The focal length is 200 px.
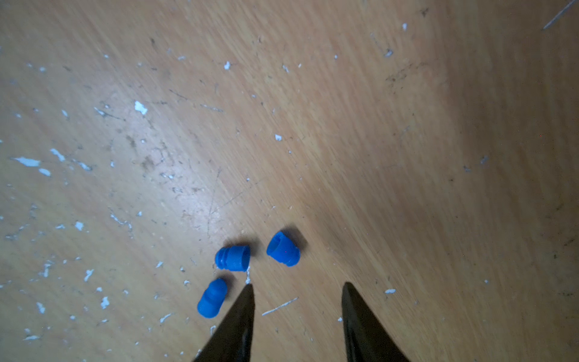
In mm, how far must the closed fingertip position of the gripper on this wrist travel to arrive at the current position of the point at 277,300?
72

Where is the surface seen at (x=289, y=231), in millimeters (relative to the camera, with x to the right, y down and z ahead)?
(-3, 34, 141)

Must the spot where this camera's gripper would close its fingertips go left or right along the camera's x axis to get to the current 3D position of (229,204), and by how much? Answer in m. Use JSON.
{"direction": "left", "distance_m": 0.043}

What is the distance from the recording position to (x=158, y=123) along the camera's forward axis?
123 millimetres

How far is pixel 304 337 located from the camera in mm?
165

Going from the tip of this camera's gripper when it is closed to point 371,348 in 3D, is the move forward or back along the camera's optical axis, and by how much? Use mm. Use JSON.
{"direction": "back", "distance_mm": 35}

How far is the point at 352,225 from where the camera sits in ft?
0.460

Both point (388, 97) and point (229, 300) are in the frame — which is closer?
point (388, 97)

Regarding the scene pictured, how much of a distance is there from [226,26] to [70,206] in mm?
150

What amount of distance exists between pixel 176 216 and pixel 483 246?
21.8cm

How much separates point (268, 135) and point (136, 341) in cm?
19.2

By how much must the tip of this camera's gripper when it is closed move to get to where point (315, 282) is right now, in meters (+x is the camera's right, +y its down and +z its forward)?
(0.016, 0.021, 0.056)

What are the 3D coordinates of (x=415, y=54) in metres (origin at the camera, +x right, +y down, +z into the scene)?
(0.070, -0.066, 0.115)

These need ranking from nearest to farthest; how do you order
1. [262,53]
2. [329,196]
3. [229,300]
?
[262,53] < [329,196] < [229,300]

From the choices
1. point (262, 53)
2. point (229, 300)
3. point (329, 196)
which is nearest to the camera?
point (262, 53)

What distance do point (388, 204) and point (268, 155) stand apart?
3.37 inches

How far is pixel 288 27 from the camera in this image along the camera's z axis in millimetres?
112

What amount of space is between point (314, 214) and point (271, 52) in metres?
0.095

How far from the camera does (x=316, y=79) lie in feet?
0.387

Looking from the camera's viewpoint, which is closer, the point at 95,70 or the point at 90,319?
the point at 95,70

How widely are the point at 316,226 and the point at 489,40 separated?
0.142m

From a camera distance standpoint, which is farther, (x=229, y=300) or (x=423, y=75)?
(x=229, y=300)

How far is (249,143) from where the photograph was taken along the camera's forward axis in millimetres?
126

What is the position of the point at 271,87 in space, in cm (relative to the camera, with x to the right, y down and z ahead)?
(-1.2, -5.0, 11.9)

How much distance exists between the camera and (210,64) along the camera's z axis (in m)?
0.116

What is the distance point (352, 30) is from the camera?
112 mm

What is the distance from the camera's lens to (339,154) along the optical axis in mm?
129
